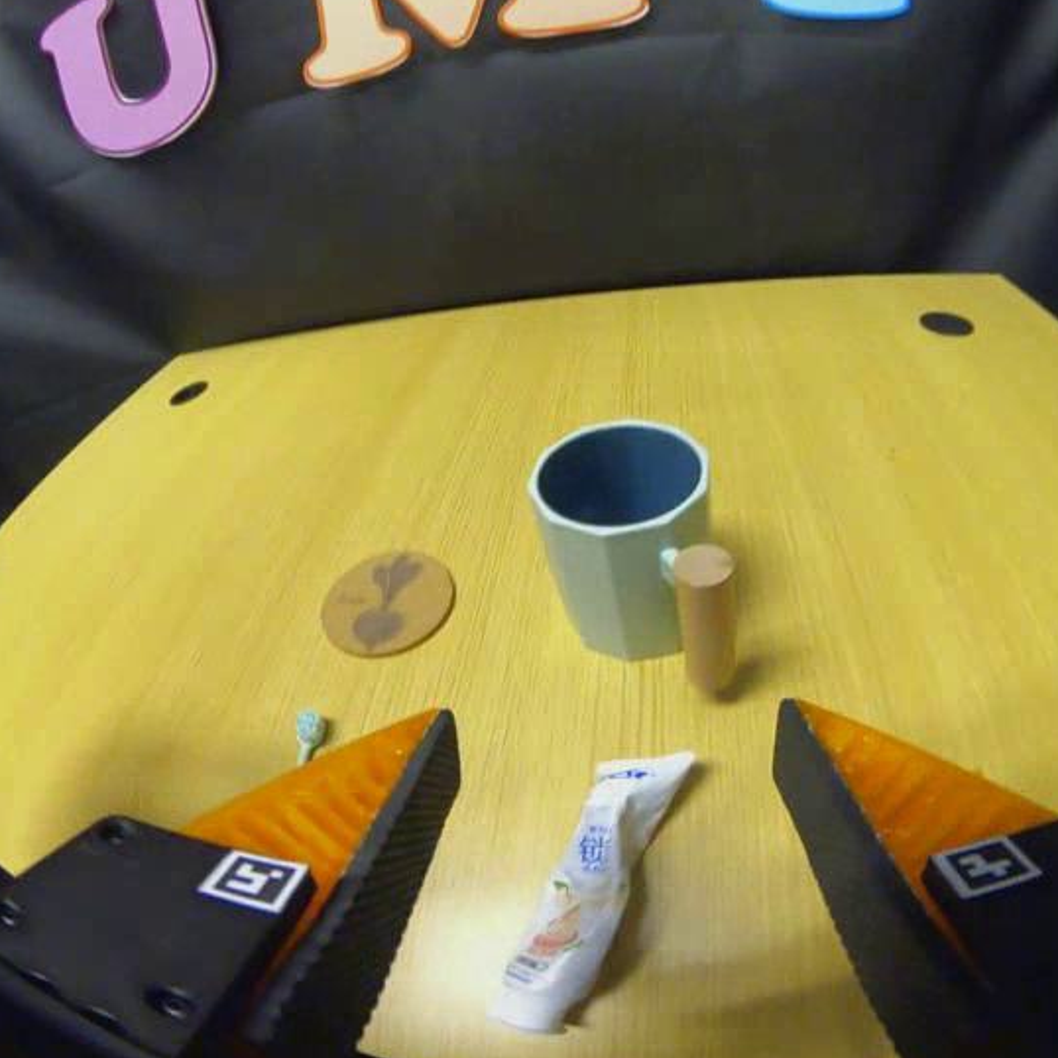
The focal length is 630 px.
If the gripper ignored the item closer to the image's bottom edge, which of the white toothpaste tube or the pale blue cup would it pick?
the pale blue cup
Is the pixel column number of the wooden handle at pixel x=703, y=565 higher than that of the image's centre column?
yes
